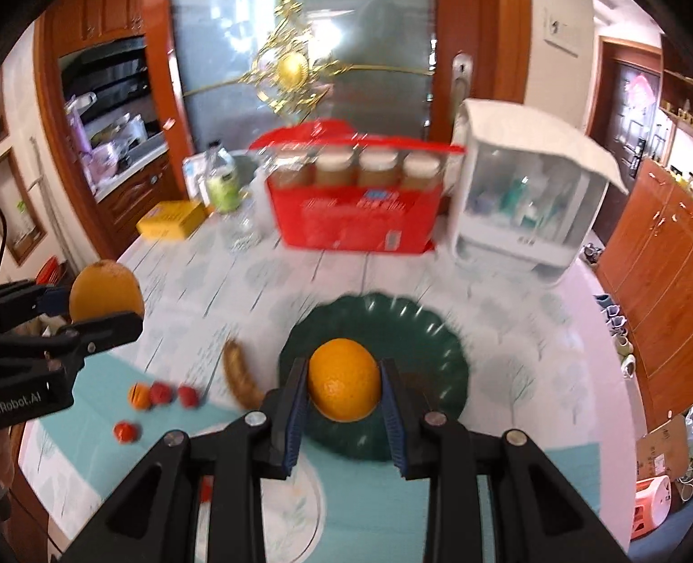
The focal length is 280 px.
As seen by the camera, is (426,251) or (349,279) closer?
(349,279)

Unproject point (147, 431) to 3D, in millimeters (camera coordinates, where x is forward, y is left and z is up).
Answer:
(267, 279, -207)

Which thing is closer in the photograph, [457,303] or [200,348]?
[200,348]

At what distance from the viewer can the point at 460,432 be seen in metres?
0.067

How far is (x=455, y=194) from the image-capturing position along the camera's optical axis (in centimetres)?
44.8

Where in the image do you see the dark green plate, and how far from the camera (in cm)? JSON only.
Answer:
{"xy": [433, 344], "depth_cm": 35.6}

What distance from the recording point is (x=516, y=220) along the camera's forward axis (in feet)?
1.267

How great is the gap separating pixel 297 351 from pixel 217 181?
1.437 feet

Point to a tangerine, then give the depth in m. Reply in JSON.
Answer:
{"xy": [138, 396], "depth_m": 0.276}

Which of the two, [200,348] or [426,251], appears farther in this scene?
[426,251]

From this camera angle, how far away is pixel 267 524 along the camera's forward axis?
20.5cm

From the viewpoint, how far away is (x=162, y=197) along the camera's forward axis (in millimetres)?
1396

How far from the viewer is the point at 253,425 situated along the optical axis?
72mm

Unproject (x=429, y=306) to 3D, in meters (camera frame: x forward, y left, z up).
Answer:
(0.421, -0.131, -0.040)

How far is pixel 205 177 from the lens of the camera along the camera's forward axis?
55.7 cm

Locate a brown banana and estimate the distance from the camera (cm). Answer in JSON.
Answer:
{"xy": [240, 375], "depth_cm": 30.9}

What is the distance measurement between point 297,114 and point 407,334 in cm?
51.5

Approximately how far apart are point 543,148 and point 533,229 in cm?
14.1

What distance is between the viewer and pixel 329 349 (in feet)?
0.371

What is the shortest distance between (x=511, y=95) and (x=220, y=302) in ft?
2.218
